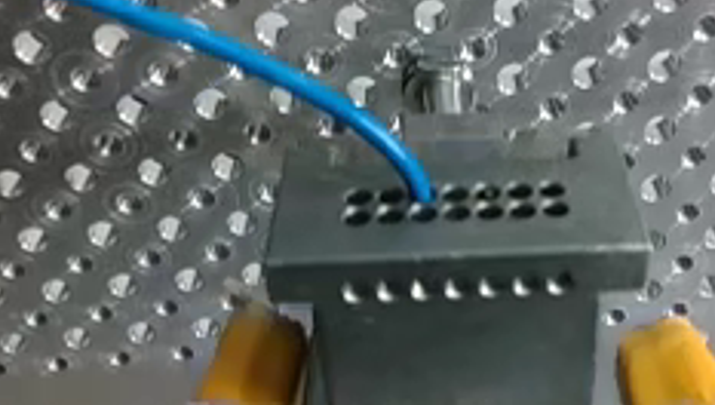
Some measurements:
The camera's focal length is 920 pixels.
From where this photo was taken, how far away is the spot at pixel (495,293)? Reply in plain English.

The z-distance from the camera to the spot at pixel (495,293) is 116 mm.

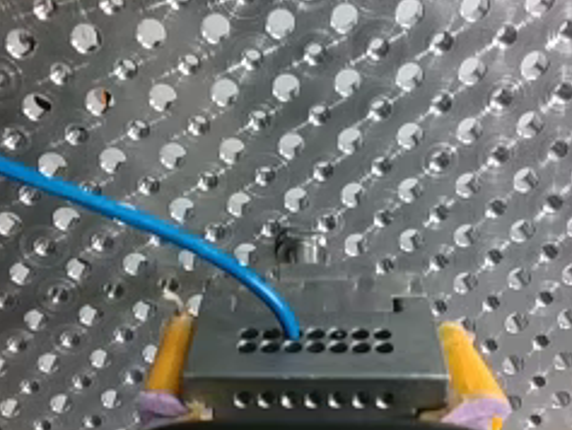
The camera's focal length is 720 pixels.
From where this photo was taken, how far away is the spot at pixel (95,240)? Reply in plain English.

The z-distance from the camera to the spot at pixel (95,240) is 258 mm.

